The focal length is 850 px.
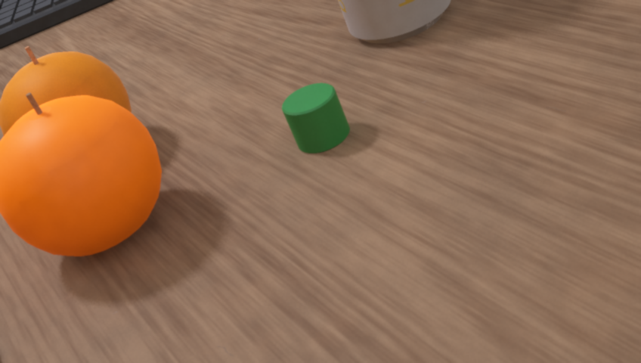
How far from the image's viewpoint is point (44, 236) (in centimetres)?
37.1

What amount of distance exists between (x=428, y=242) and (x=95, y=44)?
0.42m

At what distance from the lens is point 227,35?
0.58 meters

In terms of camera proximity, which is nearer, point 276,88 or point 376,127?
point 376,127

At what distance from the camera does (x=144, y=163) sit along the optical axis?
382 millimetres

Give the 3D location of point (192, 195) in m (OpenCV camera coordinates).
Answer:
(-0.063, 0.007, 0.418)

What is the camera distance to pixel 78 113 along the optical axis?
1.227ft

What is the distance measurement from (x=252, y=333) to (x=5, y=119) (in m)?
0.21

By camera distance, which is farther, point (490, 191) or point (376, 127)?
point (376, 127)

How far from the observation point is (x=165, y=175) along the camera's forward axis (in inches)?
17.49

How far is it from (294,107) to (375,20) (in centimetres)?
9.4

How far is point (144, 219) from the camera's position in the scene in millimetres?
396

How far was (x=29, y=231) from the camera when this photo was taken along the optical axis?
1.222 ft

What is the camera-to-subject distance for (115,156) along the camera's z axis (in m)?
0.37

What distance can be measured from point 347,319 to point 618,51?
0.19 m

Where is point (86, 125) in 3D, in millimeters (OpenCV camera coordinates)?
(-101, -24, 369)

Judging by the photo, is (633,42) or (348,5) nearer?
(633,42)

